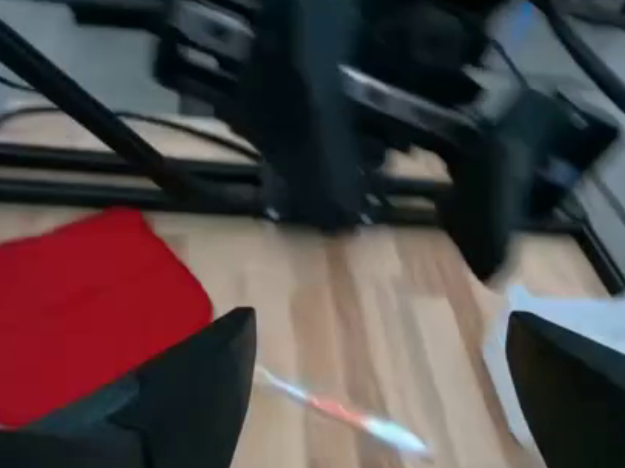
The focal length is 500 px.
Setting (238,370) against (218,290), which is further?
(218,290)

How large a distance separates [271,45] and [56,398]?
1.133 ft

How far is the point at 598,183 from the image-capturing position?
2.302 metres

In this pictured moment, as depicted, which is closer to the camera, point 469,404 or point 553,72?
point 469,404

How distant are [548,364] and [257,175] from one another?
0.515 m

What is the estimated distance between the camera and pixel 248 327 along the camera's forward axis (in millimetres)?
97

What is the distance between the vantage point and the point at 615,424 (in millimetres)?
68

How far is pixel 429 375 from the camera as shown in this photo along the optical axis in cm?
46.0

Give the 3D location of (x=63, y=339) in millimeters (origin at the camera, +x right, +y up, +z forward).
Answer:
(-204, -87, 416)

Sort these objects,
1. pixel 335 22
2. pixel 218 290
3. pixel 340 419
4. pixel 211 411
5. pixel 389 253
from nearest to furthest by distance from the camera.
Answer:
1. pixel 211 411
2. pixel 335 22
3. pixel 340 419
4. pixel 218 290
5. pixel 389 253

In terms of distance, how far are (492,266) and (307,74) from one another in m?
0.077

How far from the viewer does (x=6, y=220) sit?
1.611 ft

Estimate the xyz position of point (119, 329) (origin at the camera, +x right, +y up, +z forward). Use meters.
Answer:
(-0.165, -0.082, 0.431)

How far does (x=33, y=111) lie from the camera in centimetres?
59.2

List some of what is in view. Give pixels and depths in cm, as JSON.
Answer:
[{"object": "orange accent", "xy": [347, 413], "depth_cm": 41.9}]

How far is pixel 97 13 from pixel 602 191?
2.272 m

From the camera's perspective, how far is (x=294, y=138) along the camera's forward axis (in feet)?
0.459

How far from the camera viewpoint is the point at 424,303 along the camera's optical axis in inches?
20.48
